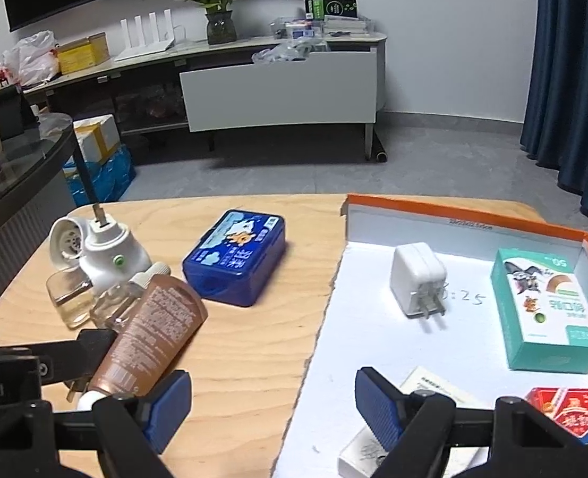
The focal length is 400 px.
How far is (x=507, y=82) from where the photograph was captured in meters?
1.452

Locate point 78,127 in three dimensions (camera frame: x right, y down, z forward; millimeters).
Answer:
(-728, -400, 1179)

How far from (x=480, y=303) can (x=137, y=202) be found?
1.275ft

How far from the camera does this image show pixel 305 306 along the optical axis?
297 mm

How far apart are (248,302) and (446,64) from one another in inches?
61.43

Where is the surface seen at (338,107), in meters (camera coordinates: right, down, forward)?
(0.137, -0.407, 1.170)

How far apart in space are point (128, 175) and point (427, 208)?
126.7 cm

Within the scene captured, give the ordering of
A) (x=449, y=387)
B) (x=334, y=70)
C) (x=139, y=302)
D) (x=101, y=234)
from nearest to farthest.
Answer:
(x=449, y=387)
(x=139, y=302)
(x=101, y=234)
(x=334, y=70)

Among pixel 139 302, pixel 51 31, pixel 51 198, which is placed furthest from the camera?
pixel 51 31

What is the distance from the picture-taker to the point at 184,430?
0.697 feet

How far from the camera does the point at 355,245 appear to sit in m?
0.351

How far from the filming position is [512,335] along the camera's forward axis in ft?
0.771

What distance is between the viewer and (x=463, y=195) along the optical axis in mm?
1180

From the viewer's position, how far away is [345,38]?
3.814 ft

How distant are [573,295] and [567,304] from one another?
15 mm

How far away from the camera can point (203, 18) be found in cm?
136.9

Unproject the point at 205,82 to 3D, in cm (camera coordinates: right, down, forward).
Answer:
(-26.2, -48.3, 112.8)

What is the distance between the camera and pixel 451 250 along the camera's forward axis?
0.326 metres

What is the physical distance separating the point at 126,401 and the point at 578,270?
34.9 cm

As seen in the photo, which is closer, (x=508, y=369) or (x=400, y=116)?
(x=508, y=369)

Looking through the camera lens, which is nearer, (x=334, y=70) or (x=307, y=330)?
(x=307, y=330)

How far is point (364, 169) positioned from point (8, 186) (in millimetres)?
1109

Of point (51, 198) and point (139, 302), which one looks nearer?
point (139, 302)
